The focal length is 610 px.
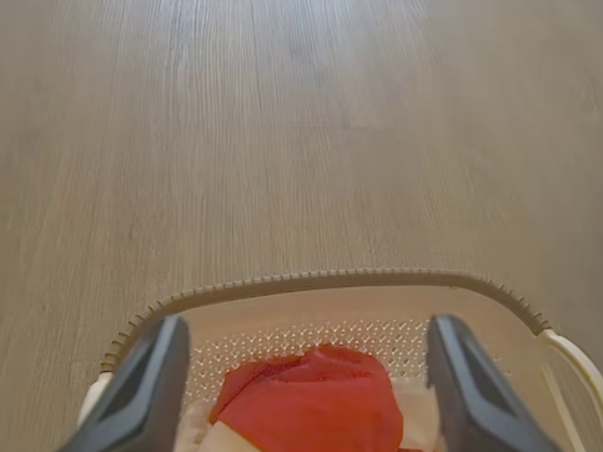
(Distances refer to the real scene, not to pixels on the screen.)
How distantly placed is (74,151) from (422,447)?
0.498 m

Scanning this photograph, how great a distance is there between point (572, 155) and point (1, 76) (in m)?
0.714

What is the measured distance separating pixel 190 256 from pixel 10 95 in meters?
0.338

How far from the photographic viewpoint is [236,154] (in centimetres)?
71.5

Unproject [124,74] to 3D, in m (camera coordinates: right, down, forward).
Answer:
(-0.225, -0.192, 0.799)

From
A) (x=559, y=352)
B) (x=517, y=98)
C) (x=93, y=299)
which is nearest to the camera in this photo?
(x=559, y=352)

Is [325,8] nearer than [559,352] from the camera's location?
No

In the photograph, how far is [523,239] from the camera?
658mm

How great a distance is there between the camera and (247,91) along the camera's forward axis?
0.788m

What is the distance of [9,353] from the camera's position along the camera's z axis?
0.542 metres

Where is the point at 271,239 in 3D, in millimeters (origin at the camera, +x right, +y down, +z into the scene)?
(-31, 14, 639)

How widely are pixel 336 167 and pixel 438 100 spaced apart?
0.626 feet

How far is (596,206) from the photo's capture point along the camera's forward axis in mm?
696

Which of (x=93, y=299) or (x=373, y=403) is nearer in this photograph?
(x=373, y=403)

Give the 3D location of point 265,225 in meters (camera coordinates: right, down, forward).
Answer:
(-0.038, -0.001, 0.649)

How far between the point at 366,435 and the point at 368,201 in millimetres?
322

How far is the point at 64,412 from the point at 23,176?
28.9 cm

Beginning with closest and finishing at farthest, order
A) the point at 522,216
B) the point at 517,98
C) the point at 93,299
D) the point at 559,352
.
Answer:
1. the point at 559,352
2. the point at 93,299
3. the point at 522,216
4. the point at 517,98

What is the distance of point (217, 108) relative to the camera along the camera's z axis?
76.6 cm

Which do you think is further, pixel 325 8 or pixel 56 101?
pixel 325 8

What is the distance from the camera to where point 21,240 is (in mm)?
623

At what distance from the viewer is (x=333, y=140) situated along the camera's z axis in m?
0.738

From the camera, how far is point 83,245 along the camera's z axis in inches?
24.49
